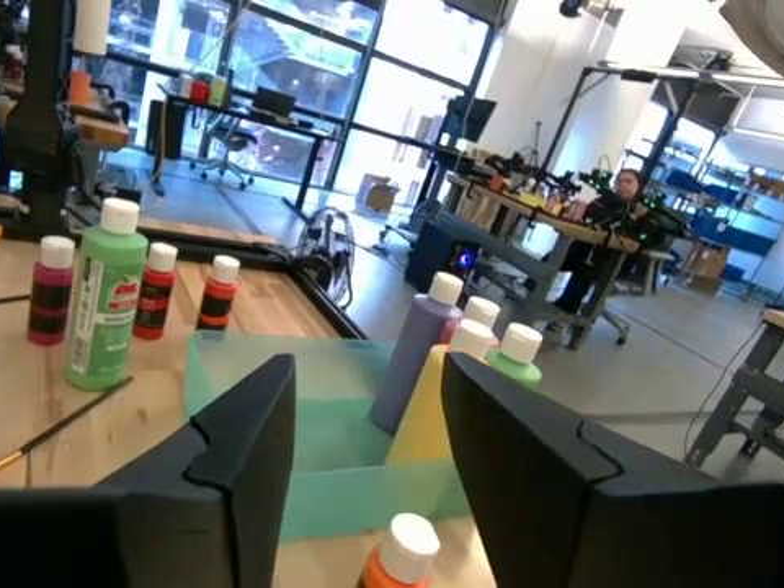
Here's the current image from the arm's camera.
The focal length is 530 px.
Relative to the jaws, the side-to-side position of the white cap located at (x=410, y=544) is 2.9 centimetres to the right.
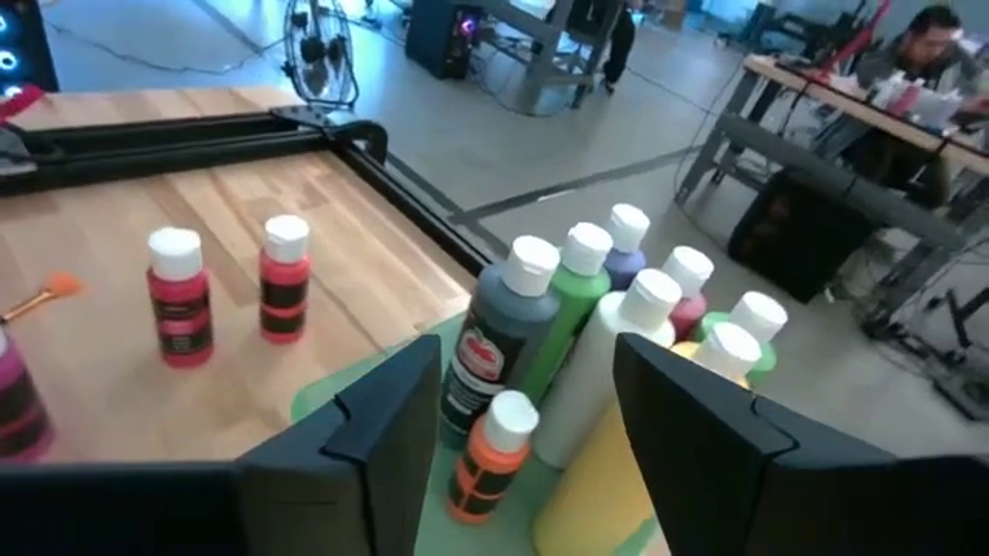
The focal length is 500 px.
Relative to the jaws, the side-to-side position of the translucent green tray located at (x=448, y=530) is 3.7 centimetres to the left.
